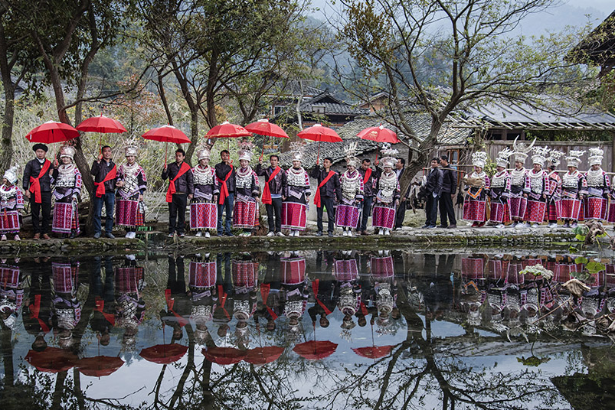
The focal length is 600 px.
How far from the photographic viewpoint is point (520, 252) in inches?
509

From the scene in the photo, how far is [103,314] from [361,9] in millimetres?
10116

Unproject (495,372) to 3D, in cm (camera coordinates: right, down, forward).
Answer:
(166, 148, 529)

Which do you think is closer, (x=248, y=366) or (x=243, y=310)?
(x=248, y=366)

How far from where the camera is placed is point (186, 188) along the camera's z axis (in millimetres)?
12798

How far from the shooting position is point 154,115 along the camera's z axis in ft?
80.7

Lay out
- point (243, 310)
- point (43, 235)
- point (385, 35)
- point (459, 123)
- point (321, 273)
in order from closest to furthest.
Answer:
point (243, 310)
point (321, 273)
point (43, 235)
point (385, 35)
point (459, 123)

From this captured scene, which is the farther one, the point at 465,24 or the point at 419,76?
the point at 419,76

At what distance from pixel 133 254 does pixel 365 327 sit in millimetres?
6438

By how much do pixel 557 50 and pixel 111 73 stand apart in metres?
33.3

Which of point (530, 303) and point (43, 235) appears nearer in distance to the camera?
point (530, 303)

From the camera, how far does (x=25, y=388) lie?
4650 mm

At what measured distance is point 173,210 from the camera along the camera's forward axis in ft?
41.9

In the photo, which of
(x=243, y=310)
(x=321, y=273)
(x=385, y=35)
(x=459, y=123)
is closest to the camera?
(x=243, y=310)

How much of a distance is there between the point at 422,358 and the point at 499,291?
134 inches

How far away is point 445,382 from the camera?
198 inches

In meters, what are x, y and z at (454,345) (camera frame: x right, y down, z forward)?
(1.46, 1.39, 5.96)

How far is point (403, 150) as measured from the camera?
2689 cm

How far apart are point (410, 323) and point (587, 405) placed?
2293mm

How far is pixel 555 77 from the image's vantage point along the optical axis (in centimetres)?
1466

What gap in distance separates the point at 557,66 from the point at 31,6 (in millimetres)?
11469

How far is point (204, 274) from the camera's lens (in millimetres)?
9386

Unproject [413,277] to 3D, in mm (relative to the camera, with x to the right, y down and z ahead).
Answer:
(1682, 1146, 9515)
